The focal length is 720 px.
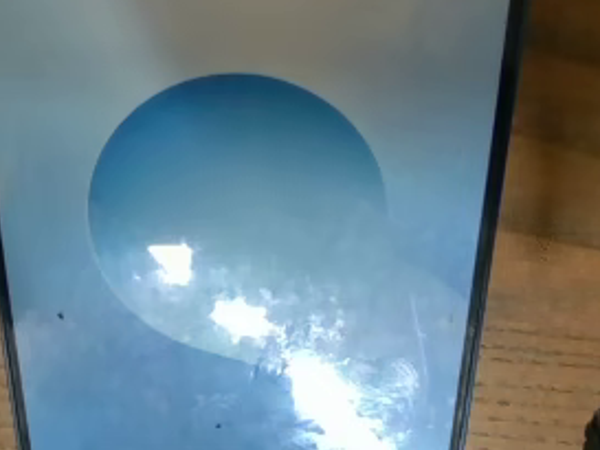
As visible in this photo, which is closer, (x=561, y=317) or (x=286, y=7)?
(x=286, y=7)

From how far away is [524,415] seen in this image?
13.3cm

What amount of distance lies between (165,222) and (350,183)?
0.090 feet

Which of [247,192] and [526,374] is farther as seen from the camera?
[526,374]

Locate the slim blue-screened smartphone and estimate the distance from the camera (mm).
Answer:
(238, 238), 106 mm

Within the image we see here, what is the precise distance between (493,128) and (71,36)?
0.06m

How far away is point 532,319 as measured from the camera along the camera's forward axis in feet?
0.41

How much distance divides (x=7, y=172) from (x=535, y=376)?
9.5cm

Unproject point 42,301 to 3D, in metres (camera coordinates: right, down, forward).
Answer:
(-0.040, 0.012, 0.109)

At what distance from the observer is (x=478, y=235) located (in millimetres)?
108

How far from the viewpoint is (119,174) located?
3.97 inches

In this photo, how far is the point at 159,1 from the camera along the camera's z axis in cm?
9.1

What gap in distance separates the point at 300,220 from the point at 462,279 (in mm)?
27

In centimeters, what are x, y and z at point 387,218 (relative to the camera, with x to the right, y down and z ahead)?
(1.3, -0.1, 10.6)

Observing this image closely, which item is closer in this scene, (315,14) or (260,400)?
(315,14)

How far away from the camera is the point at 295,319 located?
0.11 m

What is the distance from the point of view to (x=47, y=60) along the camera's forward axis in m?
0.09

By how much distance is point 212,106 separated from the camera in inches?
3.83
